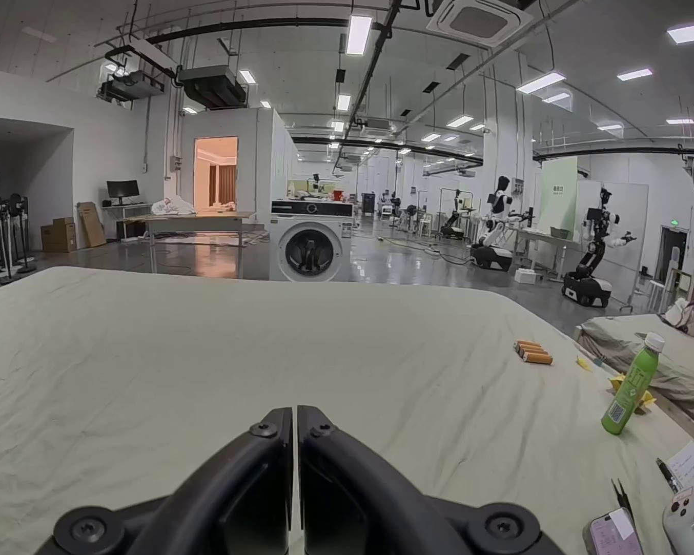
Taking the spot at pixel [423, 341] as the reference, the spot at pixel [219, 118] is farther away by 17.0 ft.
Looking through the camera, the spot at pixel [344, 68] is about 23.8 ft away.
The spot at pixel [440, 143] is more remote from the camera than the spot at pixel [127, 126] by 10.7 ft.
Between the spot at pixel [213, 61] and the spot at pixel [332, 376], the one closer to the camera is the spot at pixel [332, 376].
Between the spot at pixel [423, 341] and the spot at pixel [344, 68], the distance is 30.1 ft.
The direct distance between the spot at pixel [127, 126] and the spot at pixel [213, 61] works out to 10.9 ft.
